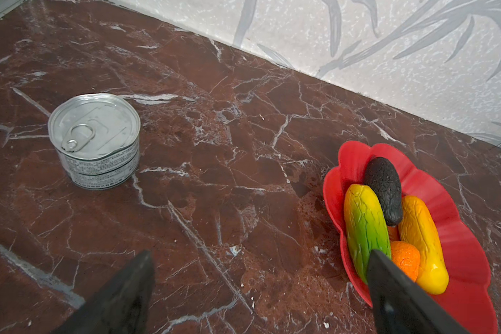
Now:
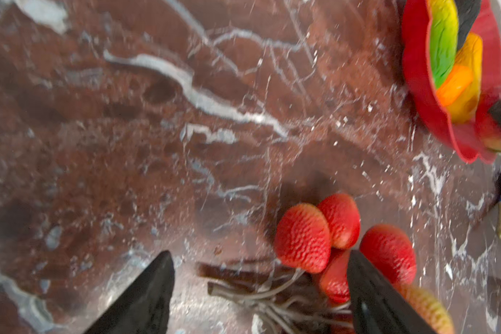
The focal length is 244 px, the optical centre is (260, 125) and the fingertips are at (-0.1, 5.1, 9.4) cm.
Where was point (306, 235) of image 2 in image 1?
out of view
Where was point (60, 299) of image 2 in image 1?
out of view
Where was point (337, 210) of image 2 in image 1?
out of view
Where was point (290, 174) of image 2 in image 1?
out of view
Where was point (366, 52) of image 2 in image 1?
[307, 266]
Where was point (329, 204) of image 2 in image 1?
out of view
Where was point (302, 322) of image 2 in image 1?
out of view
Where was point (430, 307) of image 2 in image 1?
out of view
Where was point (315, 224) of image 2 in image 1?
out of view
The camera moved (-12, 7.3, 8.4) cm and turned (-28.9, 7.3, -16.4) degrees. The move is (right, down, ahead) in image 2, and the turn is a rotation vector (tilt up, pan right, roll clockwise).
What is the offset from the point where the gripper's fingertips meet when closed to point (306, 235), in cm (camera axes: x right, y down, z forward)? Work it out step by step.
Match in image 1: out of view, so can't triangulate
Depth by eye ≈ 15.0 cm
Right of the camera ≈ 2.9 cm
Down from the camera ≈ 6.3 cm
From the fingertips = (right, down, depth) - fingertips = (2.9, 6.3, 15.0) - (-0.1, 5.1, 9.4) = (3.0, 1.2, 5.6) cm
Between the fingers? no
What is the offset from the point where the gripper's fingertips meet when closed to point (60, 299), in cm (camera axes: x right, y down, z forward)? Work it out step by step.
Match in image 1: out of view, so can't triangulate
Depth by eye ≈ 11.1 cm
Right of the camera ≈ -9.1 cm
Down from the camera ≈ 7.4 cm
From the fingertips = (right, down, depth) - fingertips = (-9.1, 7.4, 11.1) - (-0.1, 5.1, 9.4) = (-9.0, 2.3, 1.7) cm
Between the fingers? no
